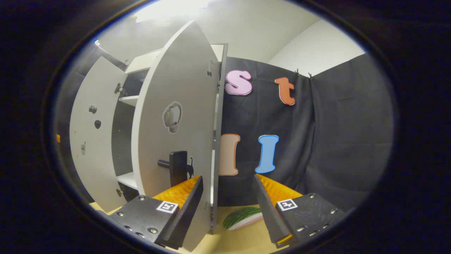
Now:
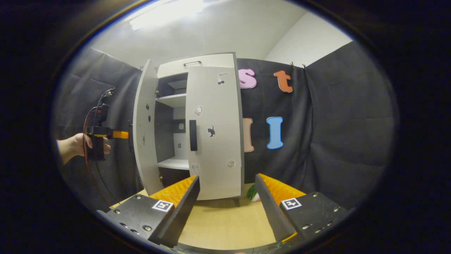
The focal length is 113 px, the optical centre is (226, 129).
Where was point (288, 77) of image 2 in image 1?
[291, 87]
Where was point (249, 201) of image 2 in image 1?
[225, 230]
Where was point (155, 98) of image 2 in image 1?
[118, 98]
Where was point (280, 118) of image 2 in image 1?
[276, 137]
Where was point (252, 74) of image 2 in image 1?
[247, 78]
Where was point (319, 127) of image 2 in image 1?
[319, 149]
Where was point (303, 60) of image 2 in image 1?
[310, 69]
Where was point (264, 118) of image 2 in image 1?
[256, 135]
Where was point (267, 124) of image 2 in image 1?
[259, 143]
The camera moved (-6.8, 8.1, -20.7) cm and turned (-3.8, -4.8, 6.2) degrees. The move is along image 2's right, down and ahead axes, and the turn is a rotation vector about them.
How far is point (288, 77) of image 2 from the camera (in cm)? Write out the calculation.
Match in image 1: (291, 87)
Lens distortion: too large to triangulate
Depth ~ 90.3 cm
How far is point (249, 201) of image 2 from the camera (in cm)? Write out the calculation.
Match in image 1: (225, 230)
Lens distortion: too large to triangulate
Depth ~ 66.8 cm
